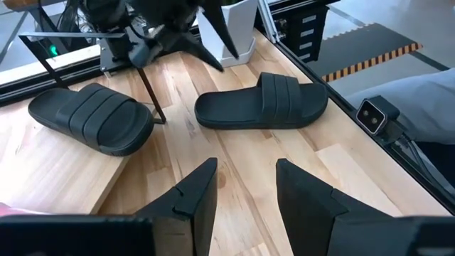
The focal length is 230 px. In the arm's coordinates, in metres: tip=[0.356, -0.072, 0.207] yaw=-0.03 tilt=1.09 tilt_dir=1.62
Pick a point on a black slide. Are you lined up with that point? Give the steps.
Black slide: pixel (94, 114)
Spot straight below the gripper: below the image
Gap right in the image ≈ -0.235 m
Gap up in the image ≈ 0.191 m
Image right, in the arm's axes = (cos(yaw), sin(yaw)) = (cos(-0.03), sin(-0.03)) = (1.000, -0.030)
Image up, in the arm's axes = (-sin(yaw), cos(yaw)) = (0.030, 1.000)
Move = gap right × image right + gap up × image up = -0.235 × (1.000, -0.030) + 0.191 × (0.030, 1.000) = (-0.229, 0.198) m
Target = tip + move = (0.356, -0.072) + (-0.229, 0.198) = (0.127, 0.126) m
Distance to move = √((-0.229)² + 0.198²) = 0.303 m
Lined up (within 0.02 m)? 0.303 ≥ 0.02, so no
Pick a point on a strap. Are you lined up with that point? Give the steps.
Strap: pixel (111, 105)
Spot straight below the gripper: below the image
Gap right in the image ≈ -0.216 m
Gap up in the image ≈ 0.212 m
Image right, in the arm's axes = (cos(yaw), sin(yaw)) = (cos(-0.03), sin(-0.03)) = (1.000, -0.030)
Image up, in the arm's axes = (-sin(yaw), cos(yaw)) = (0.030, 1.000)
Move = gap right × image right + gap up × image up = -0.216 × (1.000, -0.030) + 0.212 × (0.030, 1.000) = (-0.210, 0.218) m
Target = tip + move = (0.356, -0.072) + (-0.210, 0.218) = (0.146, 0.146) m
Distance to move = √((-0.210)² + 0.218²) = 0.303 m
Lined up (within 0.02 m)? 0.303 ≥ 0.02, so no
